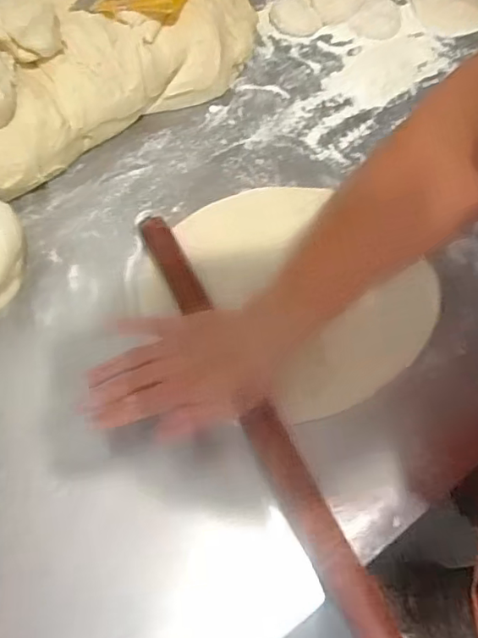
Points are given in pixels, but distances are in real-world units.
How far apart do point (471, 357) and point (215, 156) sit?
32.7 centimetres

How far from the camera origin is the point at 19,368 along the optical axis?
1.602 ft

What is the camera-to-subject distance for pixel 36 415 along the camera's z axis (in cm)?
47.0

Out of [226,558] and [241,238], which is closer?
[226,558]

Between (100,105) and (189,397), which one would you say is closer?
(189,397)

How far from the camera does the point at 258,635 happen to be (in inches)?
16.58

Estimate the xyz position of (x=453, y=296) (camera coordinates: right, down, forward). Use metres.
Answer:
(0.195, -0.025, 0.514)

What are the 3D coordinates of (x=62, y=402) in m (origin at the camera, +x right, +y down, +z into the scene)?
(-0.156, 0.069, 0.472)

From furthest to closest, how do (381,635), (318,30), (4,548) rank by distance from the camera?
(318,30), (4,548), (381,635)

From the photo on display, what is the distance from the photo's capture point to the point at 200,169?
22.75 inches

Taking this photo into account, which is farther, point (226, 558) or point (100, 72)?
point (100, 72)

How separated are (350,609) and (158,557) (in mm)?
145

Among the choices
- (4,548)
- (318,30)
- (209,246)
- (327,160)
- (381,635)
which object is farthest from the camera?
(318,30)

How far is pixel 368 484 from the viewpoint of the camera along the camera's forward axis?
45.6 cm

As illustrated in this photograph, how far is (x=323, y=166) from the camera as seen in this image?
0.58 metres

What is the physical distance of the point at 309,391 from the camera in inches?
18.74

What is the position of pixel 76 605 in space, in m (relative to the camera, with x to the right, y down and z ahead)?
(-0.124, 0.210, 0.425)

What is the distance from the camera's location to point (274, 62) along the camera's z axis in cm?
64.9

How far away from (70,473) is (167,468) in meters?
0.08

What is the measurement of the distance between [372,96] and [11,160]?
1.362ft

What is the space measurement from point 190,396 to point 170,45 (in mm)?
389

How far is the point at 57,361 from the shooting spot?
1.606 ft

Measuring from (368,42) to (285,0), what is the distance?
0.415 ft
